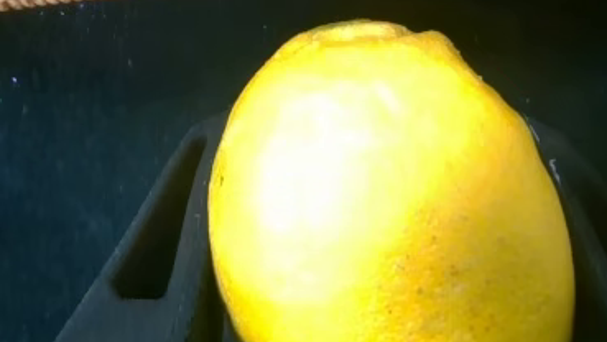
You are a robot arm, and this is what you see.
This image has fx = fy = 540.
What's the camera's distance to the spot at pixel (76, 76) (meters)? 0.121 m
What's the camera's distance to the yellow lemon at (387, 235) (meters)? 0.075 m
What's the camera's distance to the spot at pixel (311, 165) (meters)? 0.079 m
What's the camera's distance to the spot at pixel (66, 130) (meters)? 0.123 m
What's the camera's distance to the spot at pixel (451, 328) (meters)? 0.076 m
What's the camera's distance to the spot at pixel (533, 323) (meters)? 0.079 m
